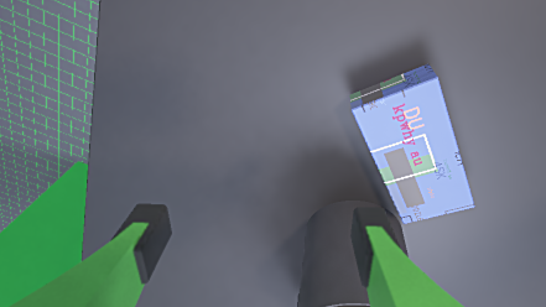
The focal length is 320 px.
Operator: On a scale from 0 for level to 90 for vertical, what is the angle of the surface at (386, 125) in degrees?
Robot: 0
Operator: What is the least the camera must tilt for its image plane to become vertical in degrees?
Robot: 53
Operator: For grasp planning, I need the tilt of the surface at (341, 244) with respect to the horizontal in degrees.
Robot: 90
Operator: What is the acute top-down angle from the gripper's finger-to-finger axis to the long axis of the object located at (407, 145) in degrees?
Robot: 62
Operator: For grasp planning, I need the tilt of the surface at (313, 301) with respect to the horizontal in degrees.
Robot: 90
